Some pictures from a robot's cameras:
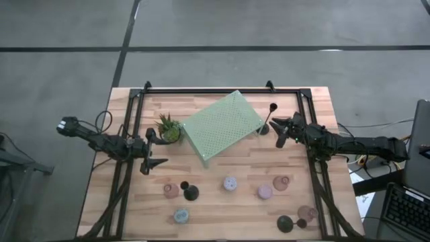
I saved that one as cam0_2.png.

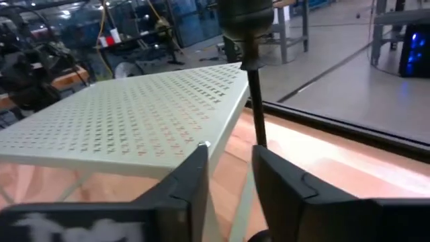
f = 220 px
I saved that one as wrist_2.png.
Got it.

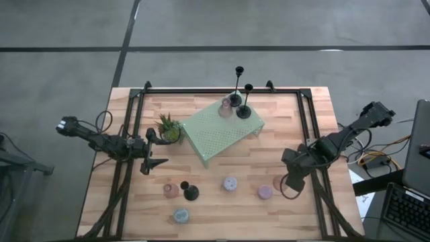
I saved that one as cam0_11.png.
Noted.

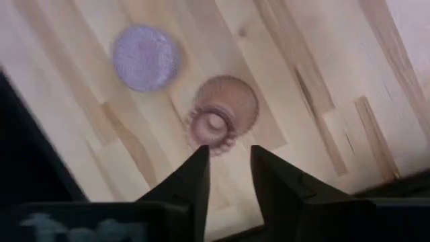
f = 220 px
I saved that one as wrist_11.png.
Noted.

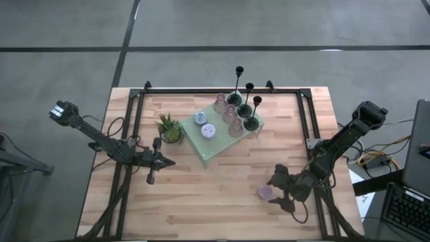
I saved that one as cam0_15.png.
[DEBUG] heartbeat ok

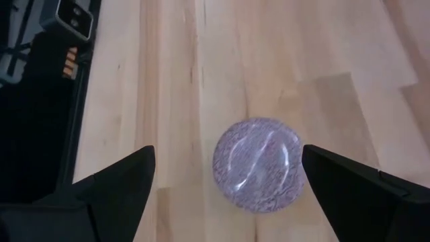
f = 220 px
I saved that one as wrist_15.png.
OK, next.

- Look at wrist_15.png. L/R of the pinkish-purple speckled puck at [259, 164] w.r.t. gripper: right
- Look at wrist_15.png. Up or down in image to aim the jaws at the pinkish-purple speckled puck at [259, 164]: down
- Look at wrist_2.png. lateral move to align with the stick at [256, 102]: 1.1 centimetres to the right
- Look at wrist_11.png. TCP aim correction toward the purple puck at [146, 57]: 7.3 centimetres to the left; 3.8 centimetres up
